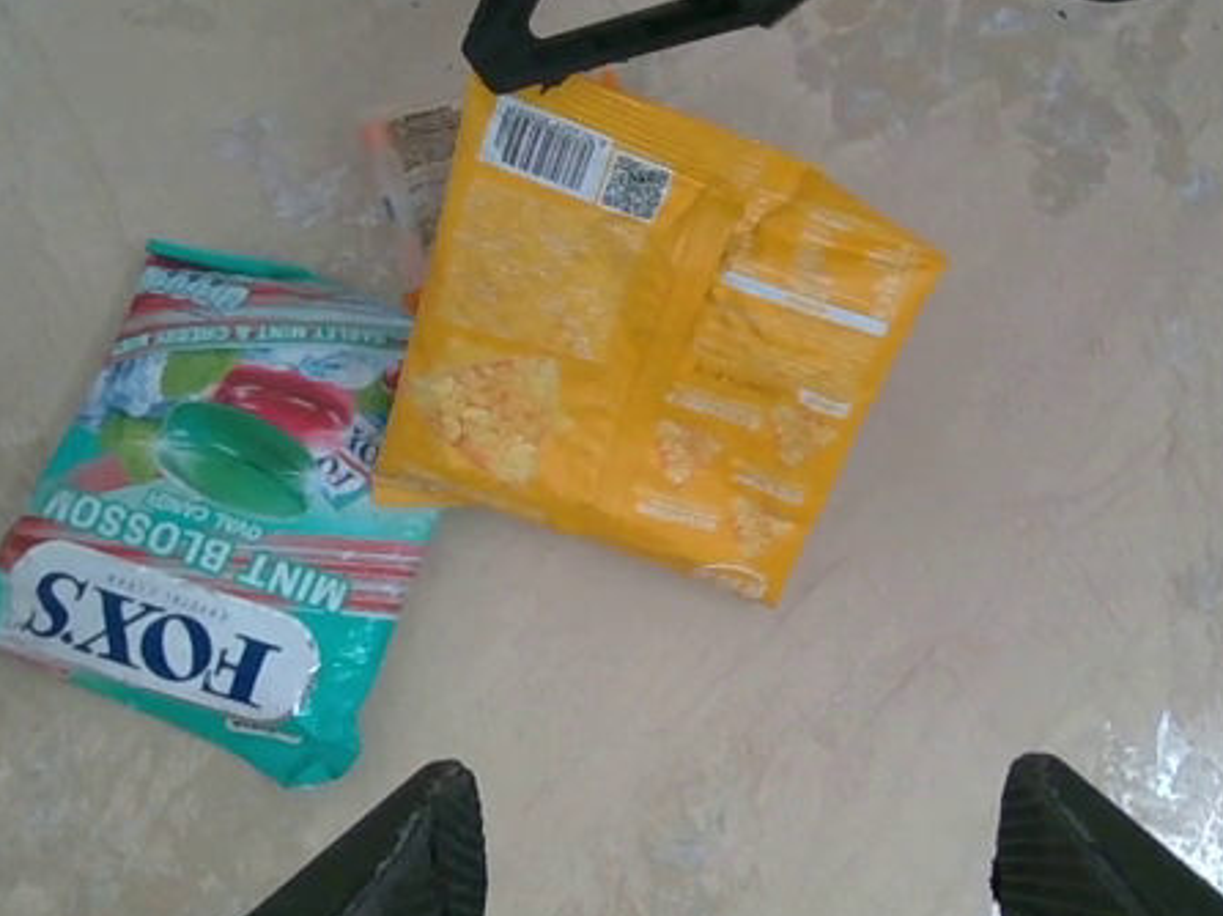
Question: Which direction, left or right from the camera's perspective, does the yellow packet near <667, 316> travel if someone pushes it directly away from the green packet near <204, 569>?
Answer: right

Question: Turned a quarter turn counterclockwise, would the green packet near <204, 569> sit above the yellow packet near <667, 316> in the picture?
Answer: no

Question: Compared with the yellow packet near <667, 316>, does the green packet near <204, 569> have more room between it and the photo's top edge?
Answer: yes

